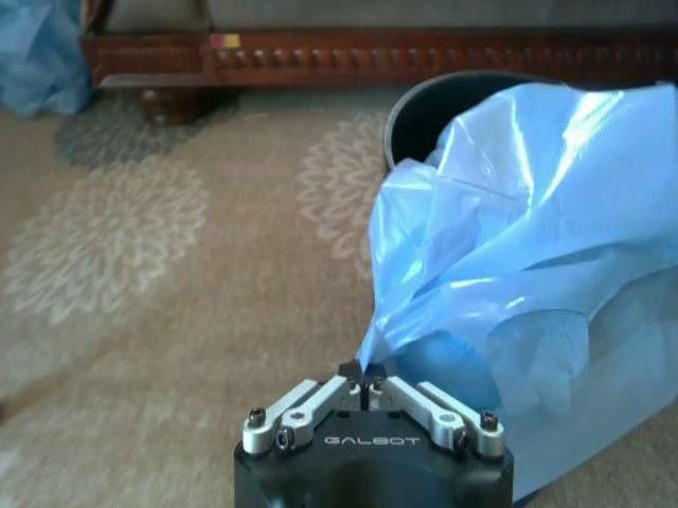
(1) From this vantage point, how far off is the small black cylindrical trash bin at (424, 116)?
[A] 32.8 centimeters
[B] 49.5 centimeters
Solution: [A] 32.8 centimeters
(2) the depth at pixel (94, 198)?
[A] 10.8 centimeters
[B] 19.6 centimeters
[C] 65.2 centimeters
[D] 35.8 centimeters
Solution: [C] 65.2 centimeters
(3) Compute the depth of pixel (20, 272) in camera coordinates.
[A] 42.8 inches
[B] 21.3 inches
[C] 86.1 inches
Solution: [B] 21.3 inches
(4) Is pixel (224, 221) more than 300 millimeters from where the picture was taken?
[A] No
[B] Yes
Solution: [B] Yes
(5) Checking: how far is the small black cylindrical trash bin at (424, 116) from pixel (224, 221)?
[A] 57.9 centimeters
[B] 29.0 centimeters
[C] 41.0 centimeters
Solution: [C] 41.0 centimeters
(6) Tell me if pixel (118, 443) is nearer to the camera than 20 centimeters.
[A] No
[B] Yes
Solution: [A] No
